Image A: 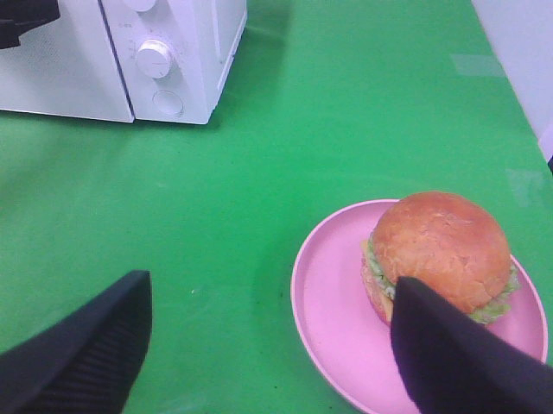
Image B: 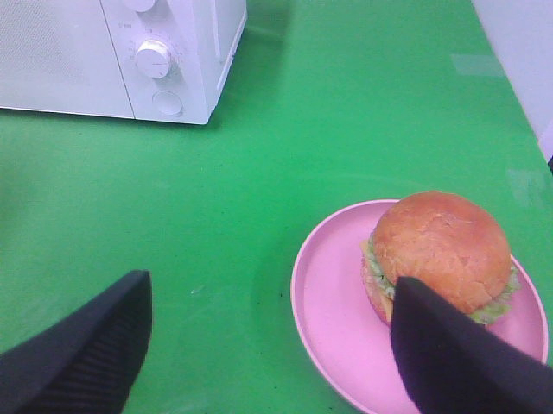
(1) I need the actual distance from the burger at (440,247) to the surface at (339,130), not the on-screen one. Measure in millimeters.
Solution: 264 mm
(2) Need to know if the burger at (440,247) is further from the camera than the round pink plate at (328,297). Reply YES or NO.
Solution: NO
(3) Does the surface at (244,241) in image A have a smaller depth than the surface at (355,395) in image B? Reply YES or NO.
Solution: NO
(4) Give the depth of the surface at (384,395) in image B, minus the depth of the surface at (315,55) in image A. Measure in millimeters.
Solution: -328 mm
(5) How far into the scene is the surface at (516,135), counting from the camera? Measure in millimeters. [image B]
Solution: 530 mm
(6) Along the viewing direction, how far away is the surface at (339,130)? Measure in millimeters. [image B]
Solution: 540 mm
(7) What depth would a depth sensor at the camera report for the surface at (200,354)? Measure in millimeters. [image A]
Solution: 356 mm
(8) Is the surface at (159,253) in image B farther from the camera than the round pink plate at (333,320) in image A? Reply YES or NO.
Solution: YES
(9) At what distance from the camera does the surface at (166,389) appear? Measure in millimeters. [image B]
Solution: 340 mm
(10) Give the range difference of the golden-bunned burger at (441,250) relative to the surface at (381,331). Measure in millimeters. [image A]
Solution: -57 mm
